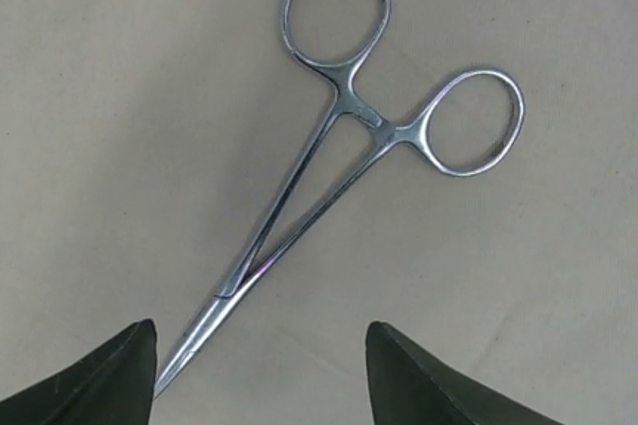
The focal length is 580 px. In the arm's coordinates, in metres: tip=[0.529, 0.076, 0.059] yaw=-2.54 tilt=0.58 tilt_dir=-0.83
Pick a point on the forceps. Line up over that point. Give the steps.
Forceps: at (362, 118)
Going straight down, the gripper lands at: (273, 286)
Gap right in the picture ≈ 0.025 m
Gap up in the picture ≈ 0.053 m
Picture right, in the arm's axes = (cos(yaw), sin(yaw)) = (cos(-2.54), sin(-2.54)) = (-0.824, -0.566)
Picture up, in the arm's axes = (-sin(yaw), cos(yaw)) = (0.566, -0.824)
Move = gap right · picture right + gap up · picture up = 0.025 · (-0.824, -0.566) + 0.053 · (0.566, -0.824) = (0.009, -0.058) m
Goal = tip + move = (0.529, 0.076) + (0.009, -0.058) = (0.538, 0.018) m
Length of the move = √(0.009² + (-0.058)²) = 0.059 m
Lined up before moving (within 0.02 m)? 0.059 ≥ 0.02, so no
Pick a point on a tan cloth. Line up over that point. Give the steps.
Tan cloth: at (3, 127)
Going straight down, the gripper lands at: (273, 286)
Gap right in the picture ≈ -0.081 m
Gap up in the picture ≈ 0.050 m
Picture right, in the arm's axes = (cos(yaw), sin(yaw)) = (cos(-2.54), sin(-2.54)) = (-0.824, -0.566)
Picture up, in the arm's axes = (-sin(yaw), cos(yaw)) = (0.566, -0.824)
Move = gap right · picture right + gap up · picture up = -0.081 · (-0.824, -0.566) + 0.050 · (0.566, -0.824) = (0.095, 0.005) m
Goal = tip + move = (0.529, 0.076) + (0.095, 0.005) = (0.624, 0.081) m
Length of the move = √(0.095² + 0.005²) = 0.095 m
Lined up before moving (within 0.02 m)? 0.095 ≥ 0.02, so no
